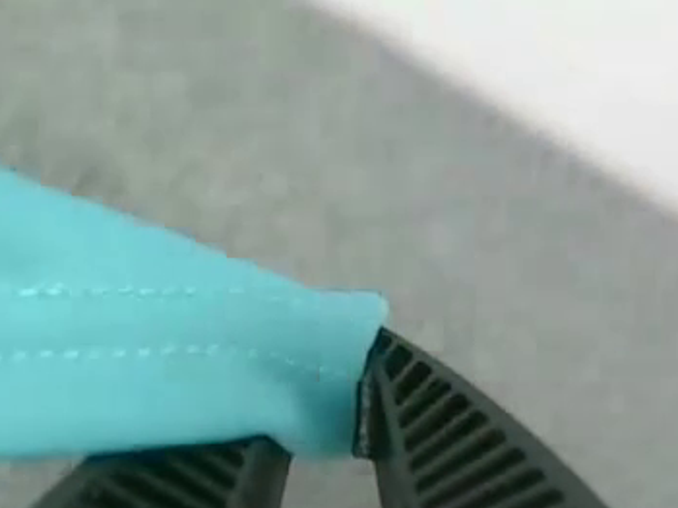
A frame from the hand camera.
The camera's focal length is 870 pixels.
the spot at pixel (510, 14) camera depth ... 516 millimeters
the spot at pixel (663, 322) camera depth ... 553 millimeters
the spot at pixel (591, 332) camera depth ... 524 millimeters
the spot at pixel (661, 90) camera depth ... 524 millimeters
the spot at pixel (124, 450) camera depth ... 103 millimeters
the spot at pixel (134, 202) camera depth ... 436 millimeters
